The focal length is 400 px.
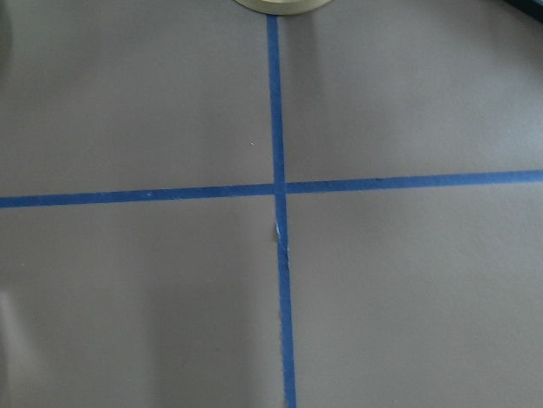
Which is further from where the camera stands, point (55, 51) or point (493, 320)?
point (55, 51)

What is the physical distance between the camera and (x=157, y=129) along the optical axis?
36.7 centimetres

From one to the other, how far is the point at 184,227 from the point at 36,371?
0.612 feet

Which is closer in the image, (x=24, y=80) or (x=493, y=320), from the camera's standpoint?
(x=493, y=320)

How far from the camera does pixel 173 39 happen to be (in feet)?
1.214

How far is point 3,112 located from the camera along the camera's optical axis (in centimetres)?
37.4

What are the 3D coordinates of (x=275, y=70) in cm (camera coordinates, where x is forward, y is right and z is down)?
(36.4, 0.4, -12.1)

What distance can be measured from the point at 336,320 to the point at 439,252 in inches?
4.21

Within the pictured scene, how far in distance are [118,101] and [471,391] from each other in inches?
15.82

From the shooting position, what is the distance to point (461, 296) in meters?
0.347

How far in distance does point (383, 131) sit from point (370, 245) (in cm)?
10.2

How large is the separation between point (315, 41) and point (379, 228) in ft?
0.583

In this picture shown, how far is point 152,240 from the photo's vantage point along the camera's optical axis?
36.3 centimetres

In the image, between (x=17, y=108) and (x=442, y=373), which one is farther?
(x=17, y=108)

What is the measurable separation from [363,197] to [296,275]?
0.090 m

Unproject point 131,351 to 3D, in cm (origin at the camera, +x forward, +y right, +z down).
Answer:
(35.9, -12.5, 13.2)

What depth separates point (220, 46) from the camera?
36.8cm

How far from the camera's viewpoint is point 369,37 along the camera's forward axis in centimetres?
36.1

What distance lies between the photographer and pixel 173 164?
36.5 centimetres

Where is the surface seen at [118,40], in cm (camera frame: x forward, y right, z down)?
(37.3, -14.1, -15.2)

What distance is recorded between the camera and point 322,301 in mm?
353
